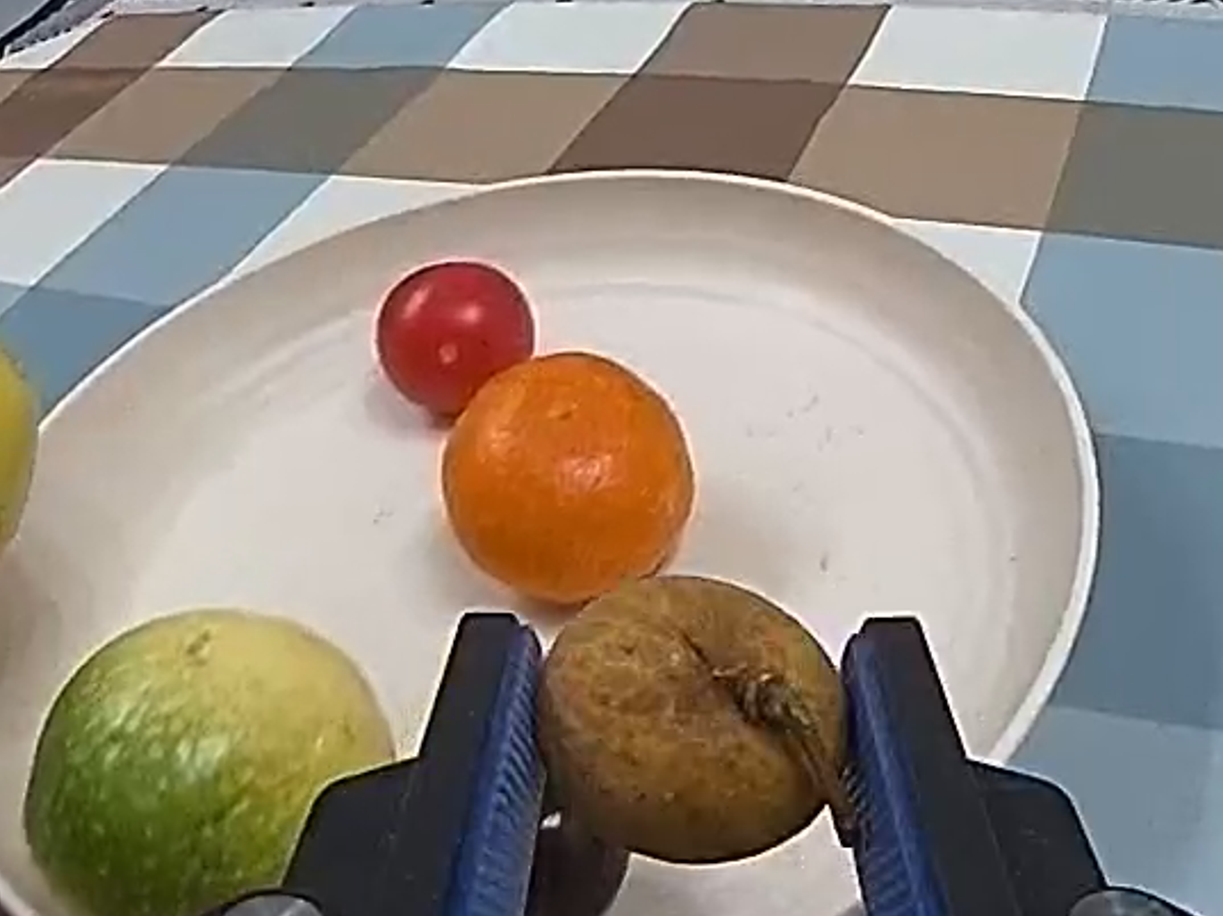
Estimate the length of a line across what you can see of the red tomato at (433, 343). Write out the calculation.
Real size ≈ 3.1 cm
Edges: (387, 381), (513, 279)
Size in the image = √((513 − 387)² + (381 − 279)²) = 162 px
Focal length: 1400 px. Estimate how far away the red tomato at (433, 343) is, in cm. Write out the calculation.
Distance = focal length × real size / size in the image = 1400 × 3.1 / 162 = 26.8 cm
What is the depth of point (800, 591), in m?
0.23
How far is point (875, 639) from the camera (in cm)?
11.5
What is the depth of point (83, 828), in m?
0.16
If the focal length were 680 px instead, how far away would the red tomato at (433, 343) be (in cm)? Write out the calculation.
Distance = focal length × real size / size in the image = 680 × 3.1 / 162 = 13.0 cm
